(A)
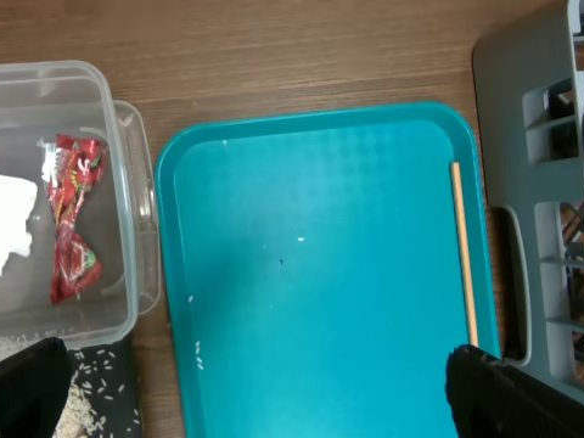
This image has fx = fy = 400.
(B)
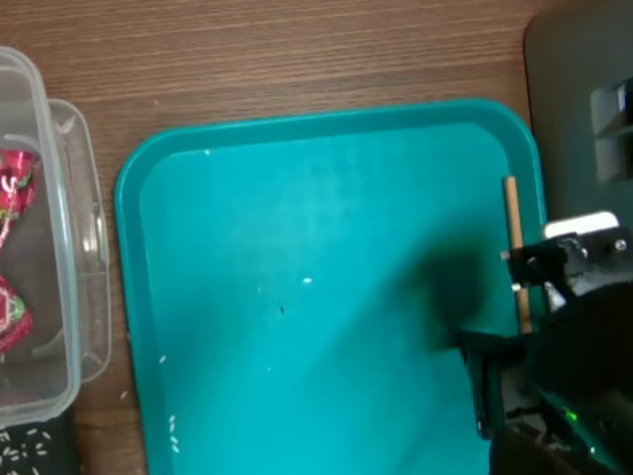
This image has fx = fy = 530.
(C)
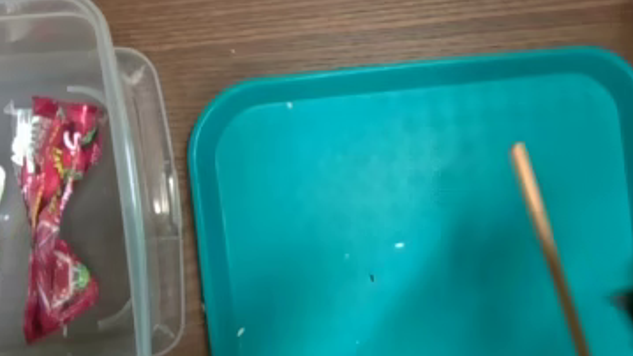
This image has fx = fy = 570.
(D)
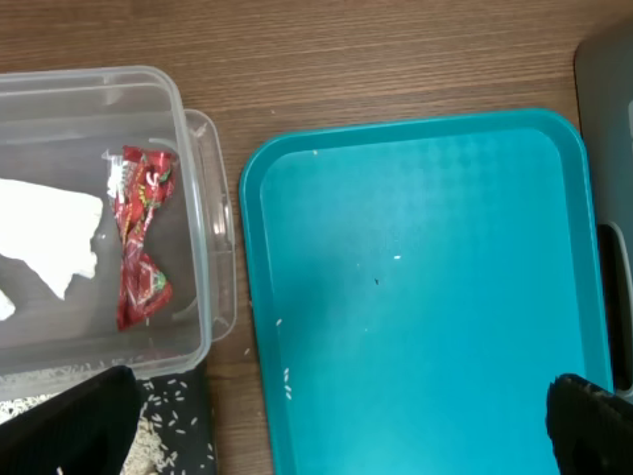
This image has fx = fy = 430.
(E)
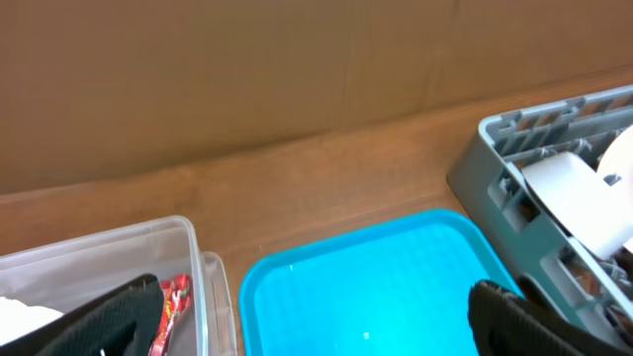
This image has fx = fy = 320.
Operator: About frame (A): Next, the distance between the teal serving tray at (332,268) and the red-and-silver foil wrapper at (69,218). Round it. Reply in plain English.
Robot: Roughly 23 centimeters.
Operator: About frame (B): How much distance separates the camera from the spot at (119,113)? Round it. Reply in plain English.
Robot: It's roughly 35 centimeters from the lens.
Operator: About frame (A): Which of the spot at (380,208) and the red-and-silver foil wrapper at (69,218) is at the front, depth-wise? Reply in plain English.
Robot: The nearer one is the red-and-silver foil wrapper at (69,218).
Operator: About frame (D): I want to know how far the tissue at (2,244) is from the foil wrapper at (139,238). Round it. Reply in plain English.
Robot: Around 10 centimeters, point to point.
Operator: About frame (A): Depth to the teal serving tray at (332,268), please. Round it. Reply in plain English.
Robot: About 38 centimeters.
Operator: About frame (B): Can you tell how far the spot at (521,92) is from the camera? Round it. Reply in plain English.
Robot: It's about 42 centimeters away.
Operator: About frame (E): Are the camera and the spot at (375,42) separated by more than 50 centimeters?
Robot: No
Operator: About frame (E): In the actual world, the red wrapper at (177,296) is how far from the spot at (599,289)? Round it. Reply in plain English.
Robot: Estimated: 40 centimeters.
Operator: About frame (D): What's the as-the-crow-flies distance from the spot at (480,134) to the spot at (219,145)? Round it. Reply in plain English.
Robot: Around 23 centimeters.
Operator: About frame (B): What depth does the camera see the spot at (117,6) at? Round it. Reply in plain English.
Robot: The camera is 35 centimeters from the spot at (117,6).
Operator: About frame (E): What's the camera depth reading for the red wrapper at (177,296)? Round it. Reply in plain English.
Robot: Close to 32 centimeters.
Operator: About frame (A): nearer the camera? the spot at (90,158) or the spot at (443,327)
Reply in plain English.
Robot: It's the spot at (90,158).
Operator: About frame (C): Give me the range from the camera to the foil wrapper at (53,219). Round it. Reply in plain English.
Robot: About 31 centimeters from the camera.
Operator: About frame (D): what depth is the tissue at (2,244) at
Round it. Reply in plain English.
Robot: 32 centimeters or so.
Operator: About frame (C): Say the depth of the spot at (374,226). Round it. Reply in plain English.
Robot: 37 centimeters from the camera.
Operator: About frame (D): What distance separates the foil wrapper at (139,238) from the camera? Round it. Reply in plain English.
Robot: About 31 centimeters from the camera.
